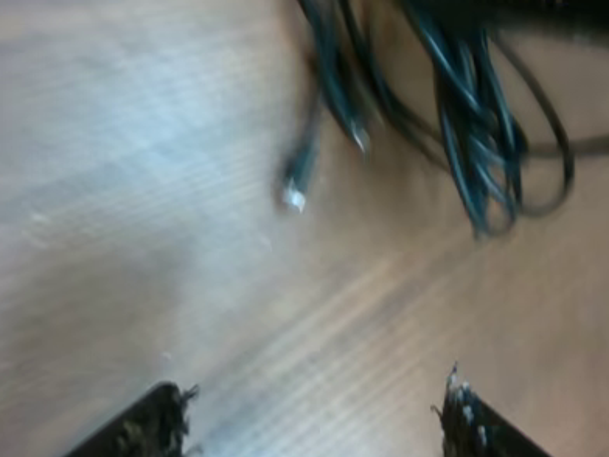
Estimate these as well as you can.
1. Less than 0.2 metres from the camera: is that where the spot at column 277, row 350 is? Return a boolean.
false
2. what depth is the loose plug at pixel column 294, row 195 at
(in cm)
24.5 centimetres or so.
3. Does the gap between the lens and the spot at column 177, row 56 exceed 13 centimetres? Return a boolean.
true
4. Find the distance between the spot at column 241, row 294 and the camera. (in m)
About 0.238 metres from the camera.
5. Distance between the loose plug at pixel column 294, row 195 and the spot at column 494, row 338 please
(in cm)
Close to 14.4 centimetres.
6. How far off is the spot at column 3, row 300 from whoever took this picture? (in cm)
I'd say 20.6 centimetres.
